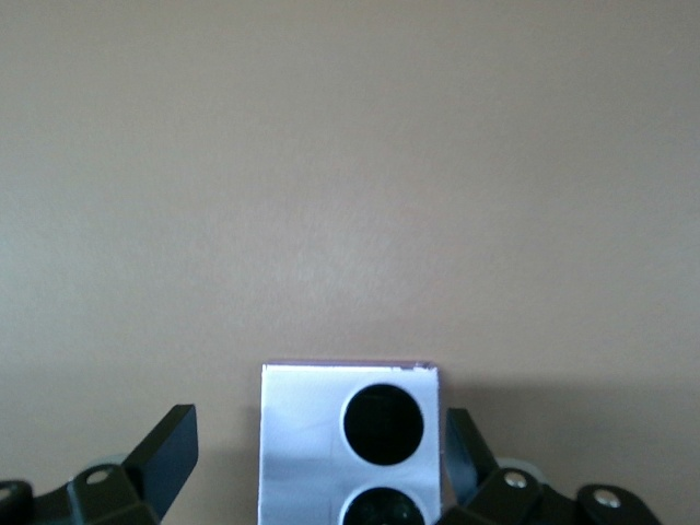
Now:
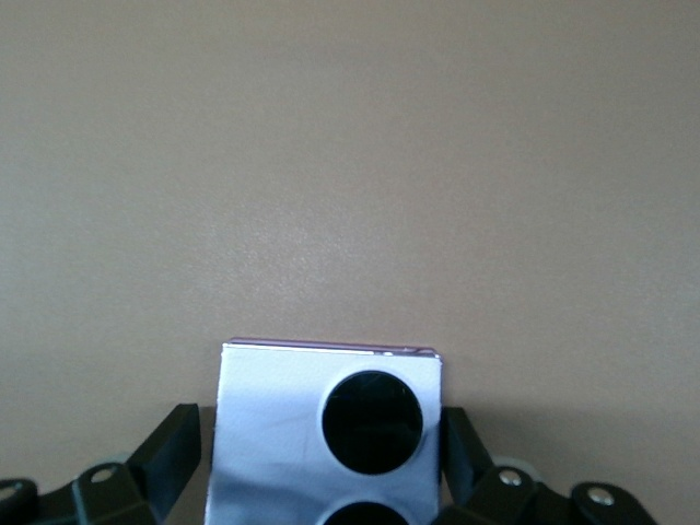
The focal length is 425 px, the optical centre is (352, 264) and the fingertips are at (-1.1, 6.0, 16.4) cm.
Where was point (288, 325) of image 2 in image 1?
[306, 346]
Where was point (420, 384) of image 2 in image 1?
[420, 393]
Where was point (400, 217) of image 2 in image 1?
[389, 249]
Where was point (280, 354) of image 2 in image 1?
[307, 373]
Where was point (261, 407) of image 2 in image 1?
[296, 415]
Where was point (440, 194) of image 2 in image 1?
[420, 227]
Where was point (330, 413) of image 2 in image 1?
[349, 418]
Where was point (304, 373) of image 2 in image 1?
[327, 387]
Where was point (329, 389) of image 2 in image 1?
[348, 400]
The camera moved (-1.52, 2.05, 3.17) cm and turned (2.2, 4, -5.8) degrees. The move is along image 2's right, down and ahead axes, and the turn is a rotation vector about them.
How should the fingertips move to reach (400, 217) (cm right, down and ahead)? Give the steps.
In image 1: (389, 249)
Lens distortion: small
Without the rotation = (389, 249) rotated by (-2.2, -4, 5.8) degrees = (360, 268)
Parallax in y = 268 − 217 = 51 px
Pixels from centre = 268 − 264 = 4 px
Depth = (focal length × move down − pixels from centre × move ahead) / parallax = (425 × 2.05 − 4 × 3.17) / 51 = (871.25 − 12.68) / 51 = 858.57 / 51 = 16.8 cm
Right of the camera = (x − centre x) × depth / focal length = (400 − 352) × 16.8 / 425 = 1.9 cm
Down from the camera = (y − centre y) × depth / focal length = (217 − 264) × 16.8 / 425 = -1.9 cm
Offset = (right, down, depth) − fingertips = (1.9, -1.9, 16.8) − (-1.1, 6.0, 16.4) = (3.0, -7.9, 0.4) cm
Between the fingers? no
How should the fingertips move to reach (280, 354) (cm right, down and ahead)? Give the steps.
In image 1: (307, 373)
Lens distortion: small
Without the rotation = (307, 373) rotated by (-2.2, -4, 5.8) degrees = (264, 385)
Parallax in y = 385 − 354 = 31 px
Pixels from centre = 385 − 264 = 121 px
Depth = (focal length × move down − pixels from centre × move ahead) / parallax = (425 × 2.05 − 121 × 3.17) / 31 = (871.25 − 383.57) / 31 = 487.68 / 31 = 15.7 cm
Right of the camera = (x − centre x) × depth / focal length = (280 − 352) × 15.7 / 425 = -2.7 cm
Down from the camera = (y − centre y) × depth / focal length = (354 − 264) × 15.7 / 425 = 3.3 cm
Offset = (right, down, depth) − fingertips = (-2.7, 3.3, 15.7) − (-1.1, 6.0, 16.4) = (-1.6, -2.7, -0.7) cm
Between the fingers? no
